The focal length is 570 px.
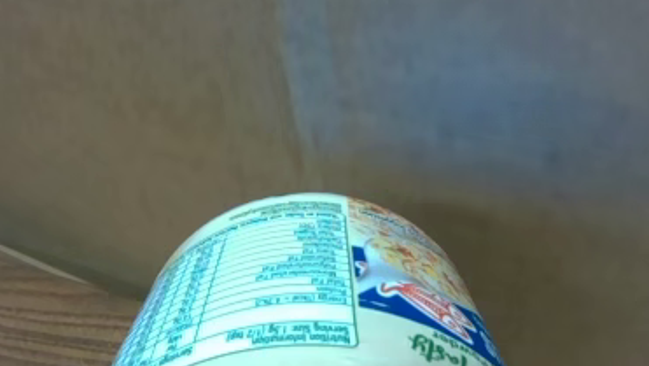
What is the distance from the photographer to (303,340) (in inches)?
2.78

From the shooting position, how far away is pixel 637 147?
141mm

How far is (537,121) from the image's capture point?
14.7 centimetres

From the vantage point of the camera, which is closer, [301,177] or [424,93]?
[424,93]

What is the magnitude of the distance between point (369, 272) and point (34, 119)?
20.2 cm

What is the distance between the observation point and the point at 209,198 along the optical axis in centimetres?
22.7

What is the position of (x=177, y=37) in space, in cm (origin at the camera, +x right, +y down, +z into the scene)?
(-4.4, -4.4, 17.5)

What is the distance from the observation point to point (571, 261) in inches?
6.87

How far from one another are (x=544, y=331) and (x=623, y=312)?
30 millimetres

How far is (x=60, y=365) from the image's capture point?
287 mm

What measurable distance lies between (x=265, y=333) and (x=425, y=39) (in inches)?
3.77

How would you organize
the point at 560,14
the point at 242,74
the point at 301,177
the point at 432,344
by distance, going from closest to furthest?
1. the point at 432,344
2. the point at 560,14
3. the point at 242,74
4. the point at 301,177

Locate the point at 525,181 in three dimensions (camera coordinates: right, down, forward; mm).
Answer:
(57, 0, 161)

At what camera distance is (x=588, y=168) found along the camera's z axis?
15.0 cm

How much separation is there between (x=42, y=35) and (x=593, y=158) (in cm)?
18.1

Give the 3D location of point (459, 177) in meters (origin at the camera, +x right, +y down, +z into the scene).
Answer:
(0.040, -0.001, 0.170)

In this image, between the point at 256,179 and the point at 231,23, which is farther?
the point at 256,179

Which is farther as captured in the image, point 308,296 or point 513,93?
point 513,93

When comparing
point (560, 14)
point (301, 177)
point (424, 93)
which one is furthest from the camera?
point (301, 177)

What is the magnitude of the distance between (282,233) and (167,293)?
2.1cm

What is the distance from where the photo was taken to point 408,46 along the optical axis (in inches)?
5.77

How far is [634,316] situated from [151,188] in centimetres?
18.6

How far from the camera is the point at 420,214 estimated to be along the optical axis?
0.612 ft
